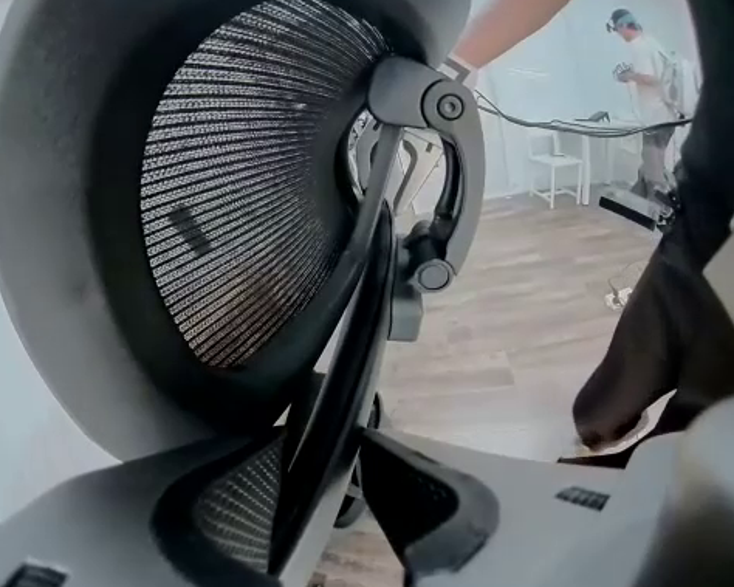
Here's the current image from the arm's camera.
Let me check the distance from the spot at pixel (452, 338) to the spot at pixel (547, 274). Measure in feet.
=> 2.8 ft
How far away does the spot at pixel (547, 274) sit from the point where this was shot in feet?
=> 4.8 ft
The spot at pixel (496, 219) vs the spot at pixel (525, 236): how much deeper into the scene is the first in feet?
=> 1.1 ft
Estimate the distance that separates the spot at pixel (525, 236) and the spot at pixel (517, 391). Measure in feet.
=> 4.7 ft
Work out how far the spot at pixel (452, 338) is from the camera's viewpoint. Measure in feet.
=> 4.4 ft
